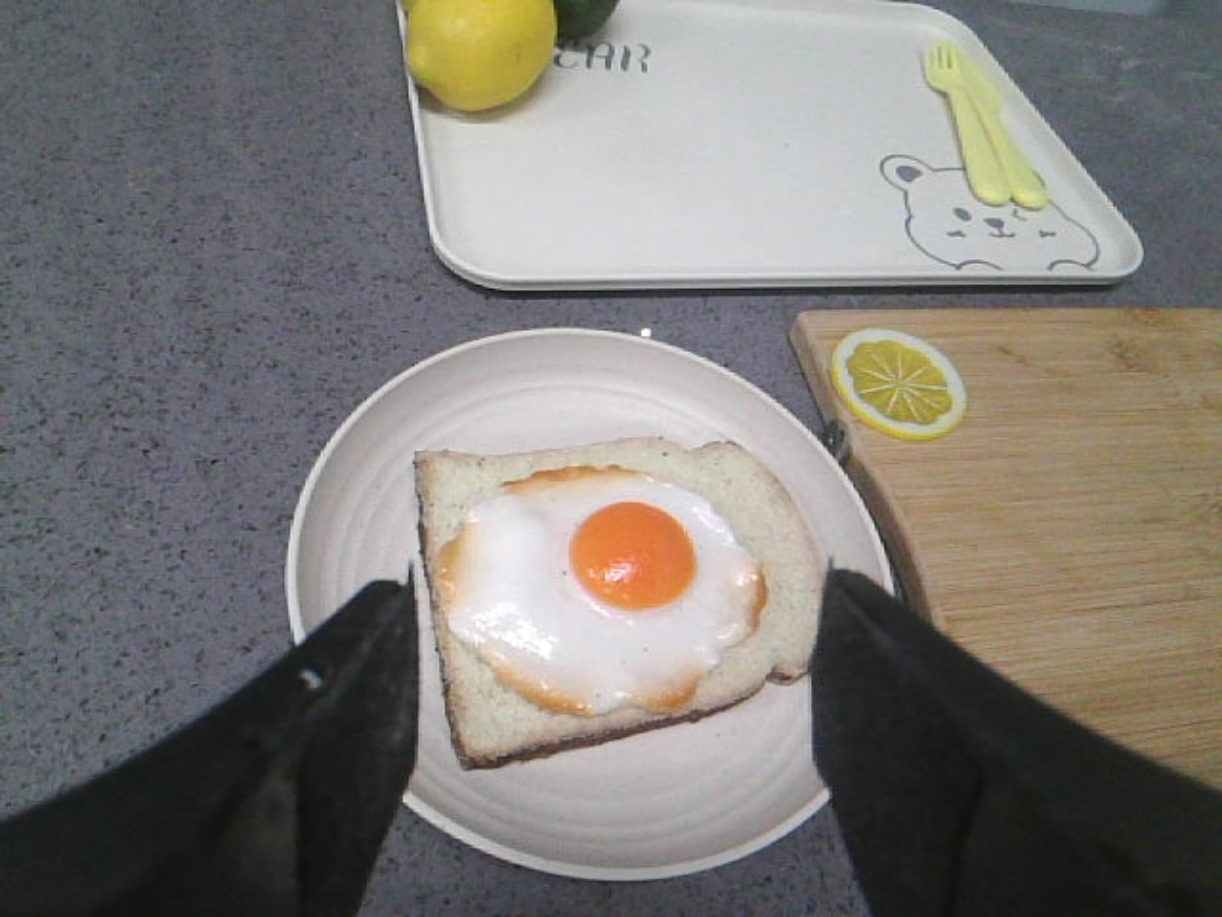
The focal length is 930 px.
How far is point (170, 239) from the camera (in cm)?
39.3
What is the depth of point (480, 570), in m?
0.294
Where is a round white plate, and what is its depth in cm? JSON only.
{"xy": [629, 812], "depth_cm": 27.7}
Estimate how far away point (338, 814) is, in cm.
8.7
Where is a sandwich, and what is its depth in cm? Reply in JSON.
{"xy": [613, 583], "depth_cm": 30.0}
